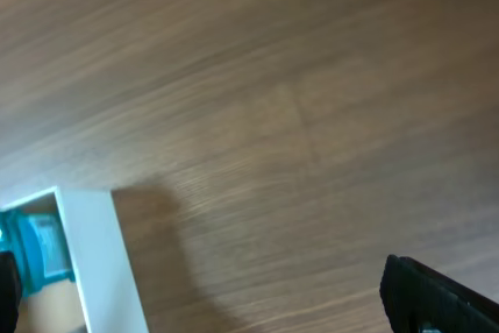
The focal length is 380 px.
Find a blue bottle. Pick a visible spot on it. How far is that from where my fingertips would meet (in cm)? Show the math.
Where the fingertips would meet: at (209, 271), depth ≈ 9.5 cm
Blue bottle: at (26, 234), depth ≈ 33.1 cm
Ahead = object depth - fingertip depth = 33.1 - 9.5 = 23.6 cm
Right of the fingertips ≈ -16.2 cm
Down from the fingertips ≈ 5.5 cm
Distance = sqrt(ahead^2 + right^2 + down^2) = sqrt(23.6^2 + (-16.2)^2 + 5.5^2) = 29.1 cm
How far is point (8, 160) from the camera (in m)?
0.471
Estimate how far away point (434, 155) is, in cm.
35.8
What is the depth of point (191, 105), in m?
0.426
